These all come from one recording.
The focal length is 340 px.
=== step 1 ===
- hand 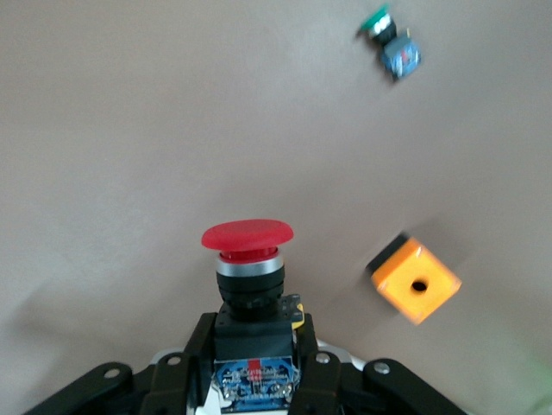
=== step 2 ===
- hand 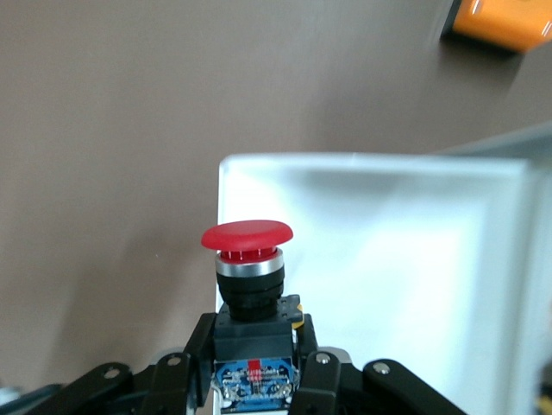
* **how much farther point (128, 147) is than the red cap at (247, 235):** 0.241 m.
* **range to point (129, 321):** 0.405 m.
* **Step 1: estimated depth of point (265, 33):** 0.404 m.
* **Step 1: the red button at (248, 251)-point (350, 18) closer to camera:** The red button at (248, 251).
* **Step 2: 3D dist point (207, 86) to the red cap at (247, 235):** 0.279 m.
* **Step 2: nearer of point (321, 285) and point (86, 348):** Point (321, 285).
